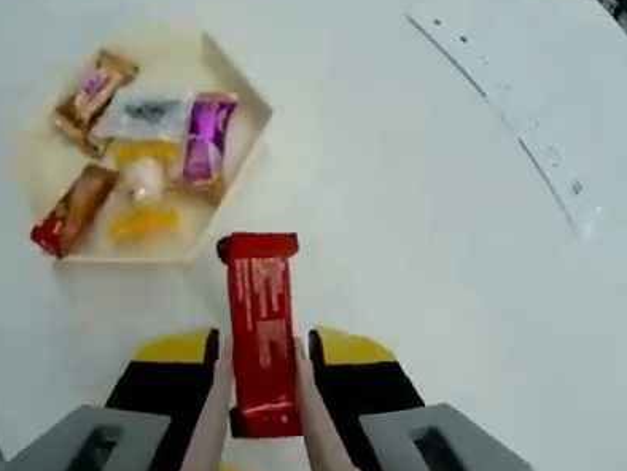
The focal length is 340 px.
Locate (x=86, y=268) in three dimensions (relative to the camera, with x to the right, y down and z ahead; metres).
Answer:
(-0.172, 0.031, 0.217)

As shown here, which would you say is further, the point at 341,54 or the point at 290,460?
the point at 341,54

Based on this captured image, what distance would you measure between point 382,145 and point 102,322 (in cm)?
25.7

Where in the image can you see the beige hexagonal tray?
[245,110]

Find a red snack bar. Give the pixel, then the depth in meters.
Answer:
(260, 293), 0.144 meters

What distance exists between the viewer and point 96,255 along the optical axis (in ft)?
0.704

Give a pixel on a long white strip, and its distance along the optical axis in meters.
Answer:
[511, 110], 0.285 meters

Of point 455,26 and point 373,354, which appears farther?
point 455,26

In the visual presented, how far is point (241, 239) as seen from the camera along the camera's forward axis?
149 mm

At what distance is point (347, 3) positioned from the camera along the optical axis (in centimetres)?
30.4

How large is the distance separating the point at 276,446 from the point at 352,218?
0.173 metres

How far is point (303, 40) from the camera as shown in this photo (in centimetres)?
28.4

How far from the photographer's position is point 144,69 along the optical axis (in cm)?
25.1

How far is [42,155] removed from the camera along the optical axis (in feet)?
0.760

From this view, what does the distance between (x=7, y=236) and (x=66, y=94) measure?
0.471ft

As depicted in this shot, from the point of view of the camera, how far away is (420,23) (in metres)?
0.303

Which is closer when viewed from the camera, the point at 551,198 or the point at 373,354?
the point at 373,354

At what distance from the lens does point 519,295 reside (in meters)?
0.242

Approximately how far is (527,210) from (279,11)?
1.025 ft

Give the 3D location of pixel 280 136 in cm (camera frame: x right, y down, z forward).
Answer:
(-2.5, -7.8, 25.7)
